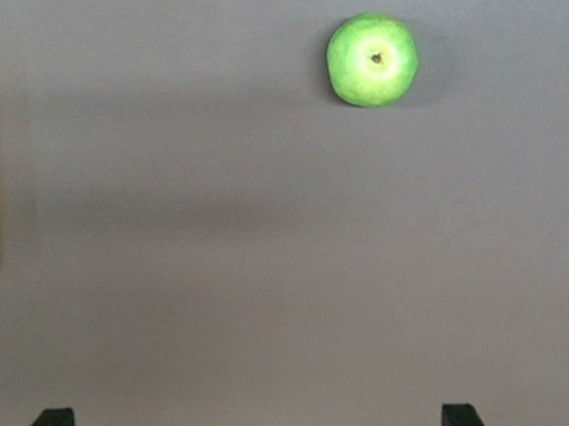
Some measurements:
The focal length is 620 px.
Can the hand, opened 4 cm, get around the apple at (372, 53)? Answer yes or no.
No.
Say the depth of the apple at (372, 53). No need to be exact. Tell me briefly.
Measured from the camera, the apple at (372, 53) is 0.50 m away.
